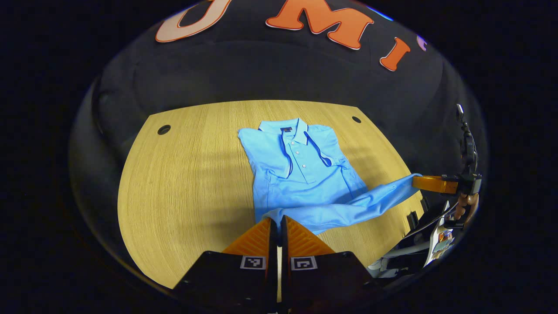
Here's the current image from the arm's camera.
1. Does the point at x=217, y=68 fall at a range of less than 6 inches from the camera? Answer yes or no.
no
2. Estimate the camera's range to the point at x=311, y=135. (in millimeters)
447
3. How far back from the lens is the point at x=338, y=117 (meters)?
0.58
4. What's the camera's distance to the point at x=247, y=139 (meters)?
0.39
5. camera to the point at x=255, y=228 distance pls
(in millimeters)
115
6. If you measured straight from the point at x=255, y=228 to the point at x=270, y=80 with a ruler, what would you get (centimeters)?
54
